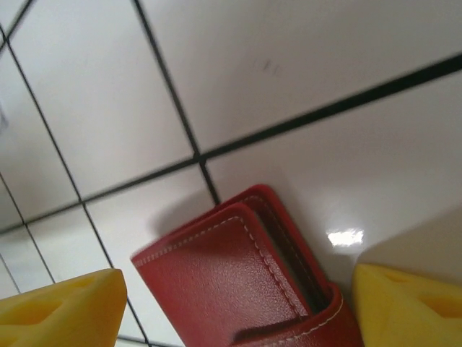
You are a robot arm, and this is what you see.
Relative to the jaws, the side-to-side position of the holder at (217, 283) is 0.7 centimeters to the left.
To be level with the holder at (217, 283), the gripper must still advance 0.5 centimeters.
